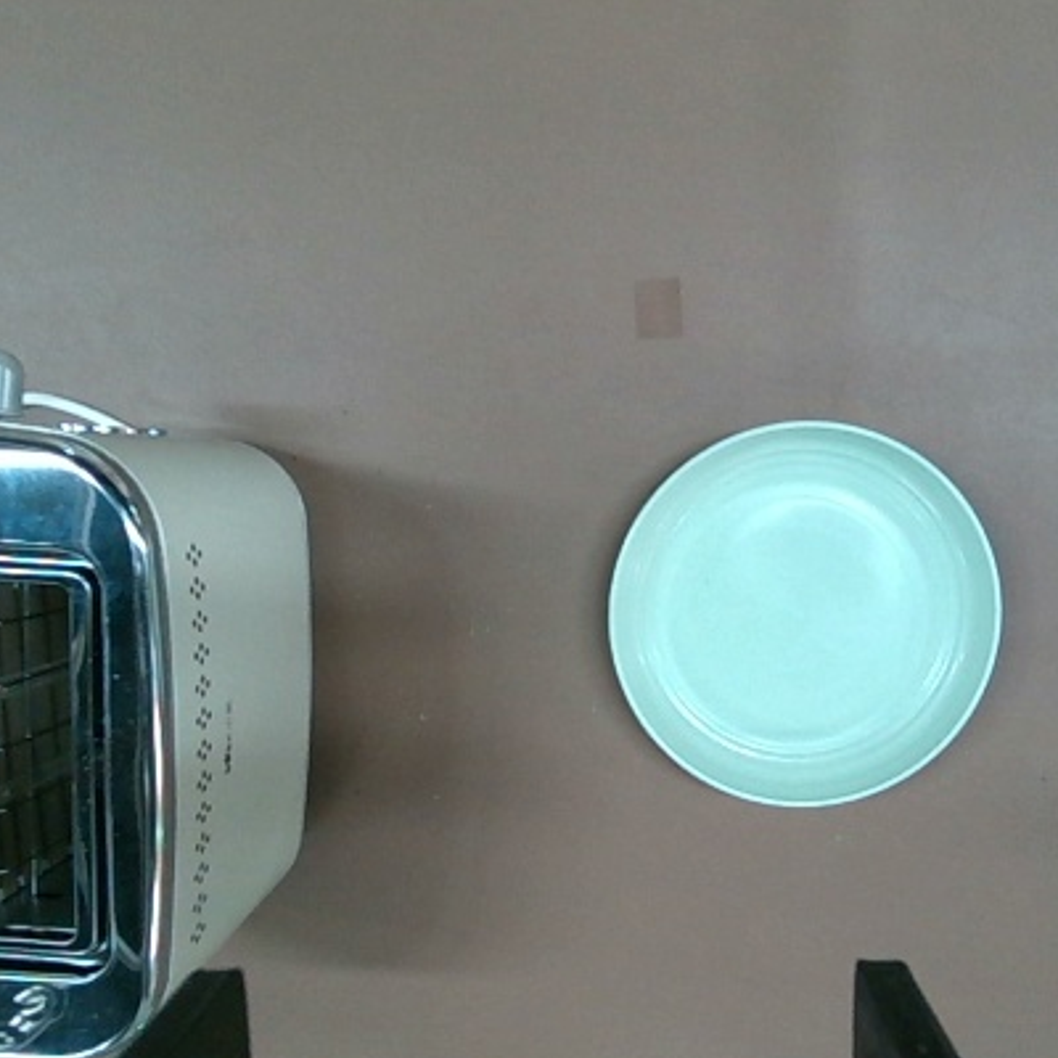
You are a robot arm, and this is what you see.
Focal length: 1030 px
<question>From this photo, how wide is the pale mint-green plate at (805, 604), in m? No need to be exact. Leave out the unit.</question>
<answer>0.20</answer>
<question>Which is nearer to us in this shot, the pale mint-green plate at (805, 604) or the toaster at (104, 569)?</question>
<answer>toaster</answer>
